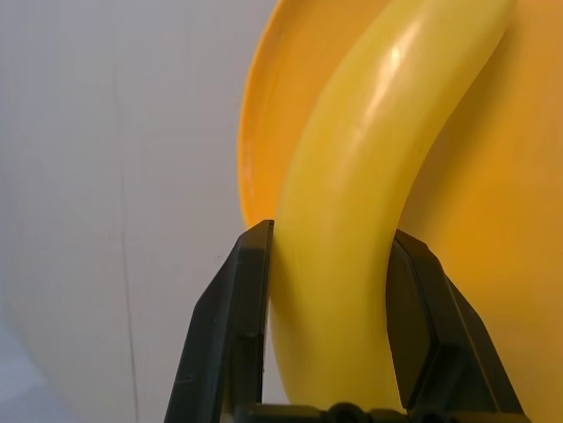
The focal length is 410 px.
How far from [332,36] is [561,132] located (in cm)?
9.2

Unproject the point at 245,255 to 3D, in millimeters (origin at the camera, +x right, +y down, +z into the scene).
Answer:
(-9, 11, 100)

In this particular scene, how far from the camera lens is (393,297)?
10.8 centimetres

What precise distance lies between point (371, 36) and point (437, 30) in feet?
0.052

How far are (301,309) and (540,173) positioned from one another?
87 mm

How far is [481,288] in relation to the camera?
145 millimetres

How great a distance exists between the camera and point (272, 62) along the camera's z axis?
0.186 meters

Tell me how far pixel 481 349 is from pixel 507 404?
0.012 meters

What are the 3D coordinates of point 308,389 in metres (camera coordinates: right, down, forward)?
(0.007, 0.049, 0.111)

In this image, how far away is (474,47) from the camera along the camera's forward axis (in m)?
0.100

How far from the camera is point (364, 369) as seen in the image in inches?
4.24

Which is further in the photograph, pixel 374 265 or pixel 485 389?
pixel 374 265

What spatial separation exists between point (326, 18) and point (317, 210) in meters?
0.100

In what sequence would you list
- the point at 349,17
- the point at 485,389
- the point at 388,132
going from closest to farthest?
the point at 485,389 → the point at 388,132 → the point at 349,17

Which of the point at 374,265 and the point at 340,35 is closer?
the point at 374,265

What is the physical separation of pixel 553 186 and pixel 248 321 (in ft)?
0.344

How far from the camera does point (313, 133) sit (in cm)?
10.9

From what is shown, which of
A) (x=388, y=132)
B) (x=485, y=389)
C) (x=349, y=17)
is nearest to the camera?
(x=485, y=389)

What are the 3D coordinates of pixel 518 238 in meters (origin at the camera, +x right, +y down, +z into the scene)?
(0.079, 0.009, 0.134)

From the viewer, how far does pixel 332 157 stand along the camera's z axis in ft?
0.340

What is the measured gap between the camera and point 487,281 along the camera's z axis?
0.143 m

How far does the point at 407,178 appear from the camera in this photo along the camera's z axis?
0.105 meters

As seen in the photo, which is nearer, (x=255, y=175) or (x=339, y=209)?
(x=339, y=209)
